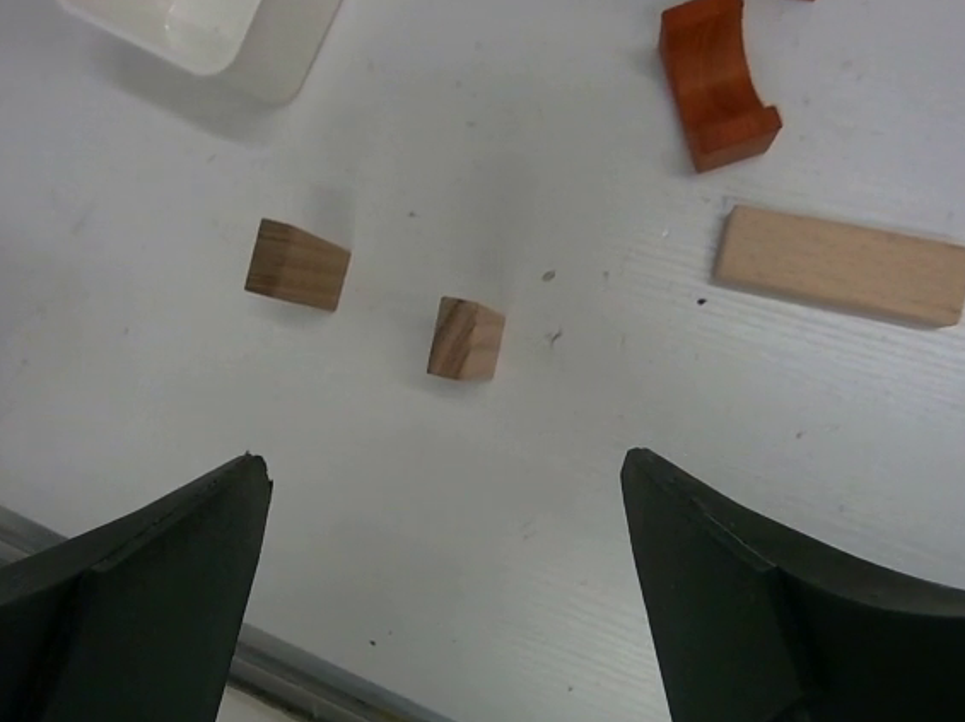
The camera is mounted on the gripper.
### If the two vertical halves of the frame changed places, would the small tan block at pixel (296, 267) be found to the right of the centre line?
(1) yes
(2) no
(1)

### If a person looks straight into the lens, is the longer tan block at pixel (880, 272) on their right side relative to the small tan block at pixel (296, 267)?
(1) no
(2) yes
(1)

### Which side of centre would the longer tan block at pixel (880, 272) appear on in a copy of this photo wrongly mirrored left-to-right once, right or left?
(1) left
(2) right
(1)

